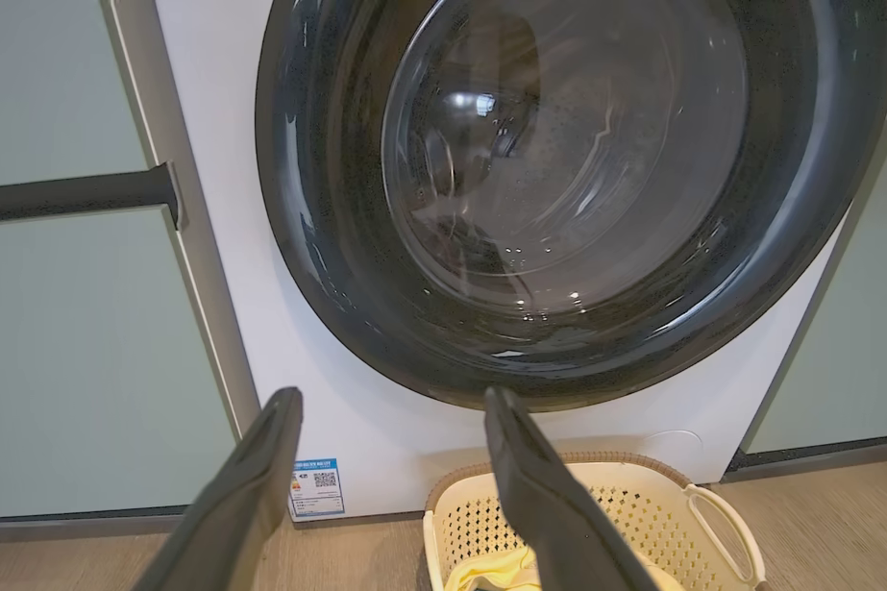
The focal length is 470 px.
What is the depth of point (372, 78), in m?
0.35
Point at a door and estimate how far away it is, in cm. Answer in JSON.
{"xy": [322, 241], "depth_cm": 38.6}
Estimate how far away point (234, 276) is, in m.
0.43
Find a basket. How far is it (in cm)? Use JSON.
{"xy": [647, 490], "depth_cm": 53.4}
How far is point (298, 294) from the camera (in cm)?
44.2
